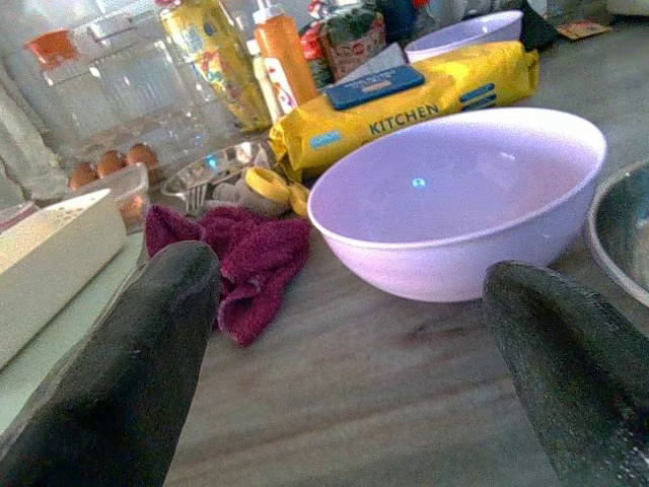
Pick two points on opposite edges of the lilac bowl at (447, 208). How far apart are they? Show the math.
Physical span ≈ 12.3 cm
Opposite edges: (341, 260), (602, 134)
Span in pixels = √((602 − 341)² + (260 − 134)²) = 290 px
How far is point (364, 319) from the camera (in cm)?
22.0
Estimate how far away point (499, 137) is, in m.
0.231
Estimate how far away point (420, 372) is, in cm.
18.0
